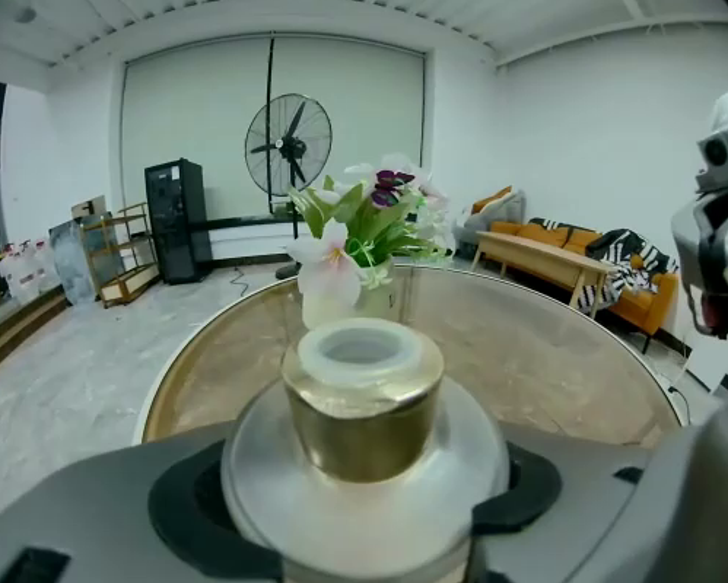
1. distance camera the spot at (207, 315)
roughly 119.4 cm
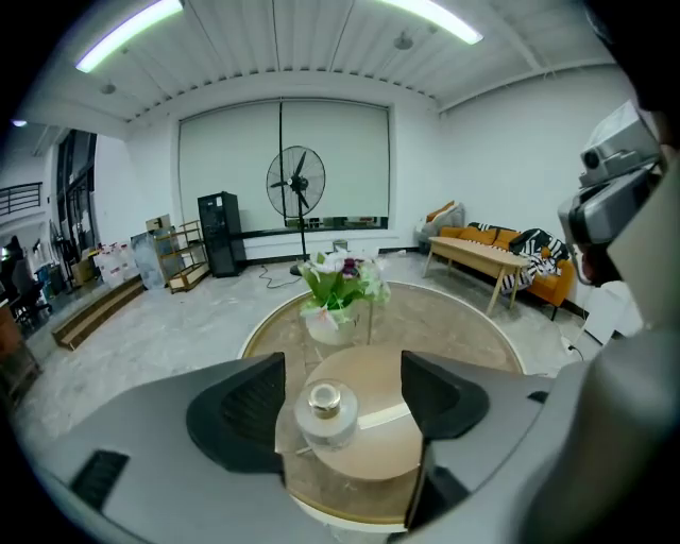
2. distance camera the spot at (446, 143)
roughly 219.6 cm
